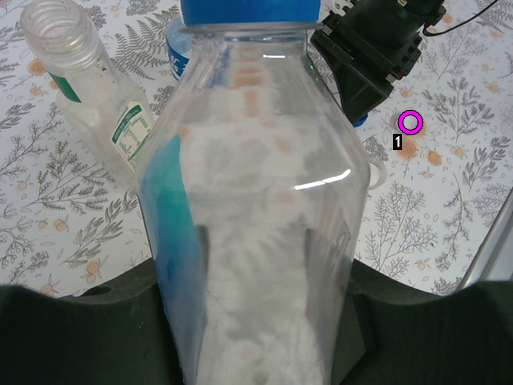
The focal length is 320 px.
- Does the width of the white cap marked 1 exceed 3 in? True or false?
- false
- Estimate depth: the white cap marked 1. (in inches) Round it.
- about 17 in
